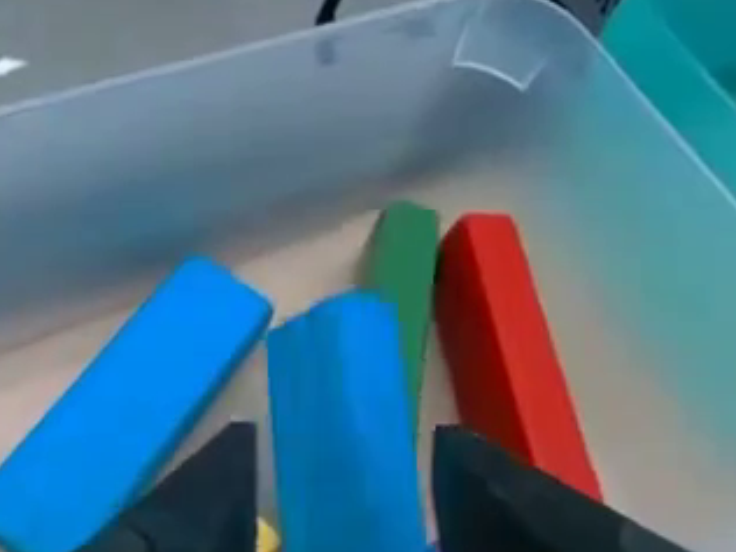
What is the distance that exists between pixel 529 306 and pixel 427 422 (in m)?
0.037

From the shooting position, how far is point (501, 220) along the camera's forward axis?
19.4 cm

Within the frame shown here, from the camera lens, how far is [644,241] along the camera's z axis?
17.6 cm

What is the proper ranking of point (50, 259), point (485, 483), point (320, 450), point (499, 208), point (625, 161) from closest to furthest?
point (485, 483) < point (320, 450) < point (50, 259) < point (625, 161) < point (499, 208)

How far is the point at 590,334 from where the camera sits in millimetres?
213

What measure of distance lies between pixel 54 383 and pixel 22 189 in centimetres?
5.0

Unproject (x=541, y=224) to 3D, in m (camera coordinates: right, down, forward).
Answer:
(0.045, -0.013, 0.207)

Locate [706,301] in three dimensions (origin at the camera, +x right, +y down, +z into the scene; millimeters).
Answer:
(71, 6, 169)

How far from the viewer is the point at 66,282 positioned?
162 millimetres

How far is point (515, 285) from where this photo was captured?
0.615 feet

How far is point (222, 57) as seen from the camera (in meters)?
0.135

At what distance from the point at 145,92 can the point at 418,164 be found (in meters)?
0.097

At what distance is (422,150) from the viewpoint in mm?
206

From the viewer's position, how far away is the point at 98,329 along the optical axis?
171mm

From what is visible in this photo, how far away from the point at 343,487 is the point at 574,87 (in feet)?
0.348

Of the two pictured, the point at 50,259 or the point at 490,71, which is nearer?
the point at 50,259

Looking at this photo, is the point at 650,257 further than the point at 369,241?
No
